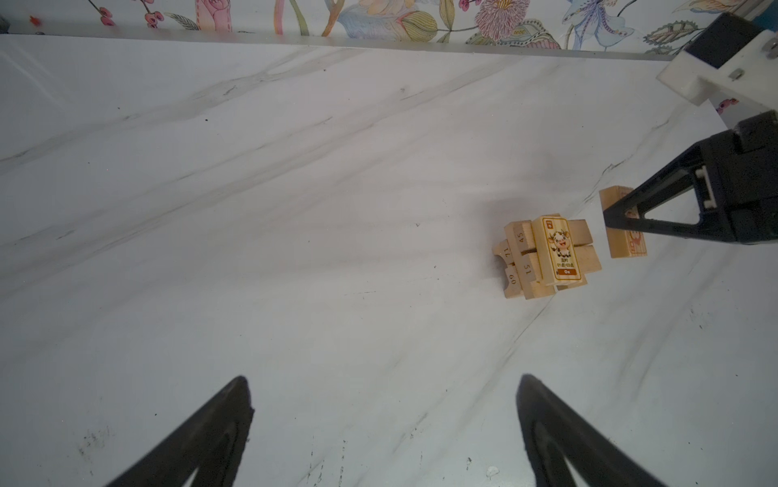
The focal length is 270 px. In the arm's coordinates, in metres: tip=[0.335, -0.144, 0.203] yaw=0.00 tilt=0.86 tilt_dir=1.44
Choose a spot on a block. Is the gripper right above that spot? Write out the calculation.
Block: at (560, 271)
Going straight down, the gripper lands at: (353, 368)
Gap right in the image ≈ 0.179 m
Gap up in the image ≈ 0.075 m
Image right, in the arm's axes = (cos(yaw), sin(yaw)) = (cos(0.00), sin(0.00)) = (1.000, 0.000)
Image up, in the arm's axes = (-sin(yaw), cos(yaw)) = (0.000, 1.000)
Move = gap right × image right + gap up × image up = 0.179 × (1.000, 0.000) + 0.075 × (0.000, 1.000) = (0.179, 0.075) m
Target = tip + move = (0.335, -0.144) + (0.179, 0.075) = (0.514, -0.069) m
Distance to move = √(0.179² + 0.075²) = 0.194 m
Lined up (within 0.02 m)? 0.194 ≥ 0.02, so no
